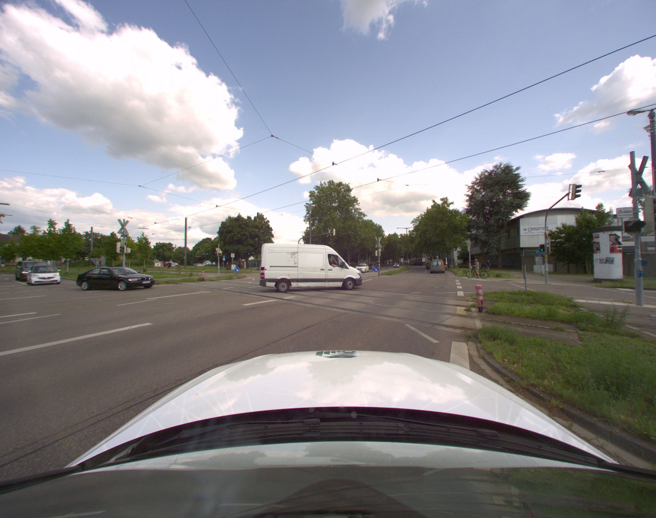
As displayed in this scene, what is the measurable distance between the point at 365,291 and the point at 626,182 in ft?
34.3

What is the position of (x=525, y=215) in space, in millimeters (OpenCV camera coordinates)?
(30646, -6568, 38993)

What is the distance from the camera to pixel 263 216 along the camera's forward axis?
5848 cm

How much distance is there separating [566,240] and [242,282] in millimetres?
35036

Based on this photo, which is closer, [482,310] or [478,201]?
[482,310]

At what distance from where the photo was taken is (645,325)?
229 inches

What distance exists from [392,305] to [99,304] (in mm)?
10819

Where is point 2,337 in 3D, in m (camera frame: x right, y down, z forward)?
(-6.80, 1.62, 5.05)

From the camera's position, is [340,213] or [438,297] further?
[340,213]

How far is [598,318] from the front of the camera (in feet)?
19.0

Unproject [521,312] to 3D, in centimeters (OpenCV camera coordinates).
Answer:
(527, 152, 685)

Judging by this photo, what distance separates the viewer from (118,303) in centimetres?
920

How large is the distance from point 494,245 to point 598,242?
71.5 feet

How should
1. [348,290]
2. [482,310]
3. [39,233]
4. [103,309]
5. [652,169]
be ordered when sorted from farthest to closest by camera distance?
1. [39,233]
2. [652,169]
3. [348,290]
4. [103,309]
5. [482,310]

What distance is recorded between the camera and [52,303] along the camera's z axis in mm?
9652

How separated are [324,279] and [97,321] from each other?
353 inches

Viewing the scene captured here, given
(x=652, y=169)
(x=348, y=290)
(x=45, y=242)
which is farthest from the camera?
(x=45, y=242)

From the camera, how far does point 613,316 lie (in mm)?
6674

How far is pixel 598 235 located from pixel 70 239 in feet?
177

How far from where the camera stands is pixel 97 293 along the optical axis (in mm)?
12855

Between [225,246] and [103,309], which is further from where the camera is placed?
[225,246]

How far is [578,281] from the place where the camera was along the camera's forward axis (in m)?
19.3

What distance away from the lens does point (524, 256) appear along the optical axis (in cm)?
4010
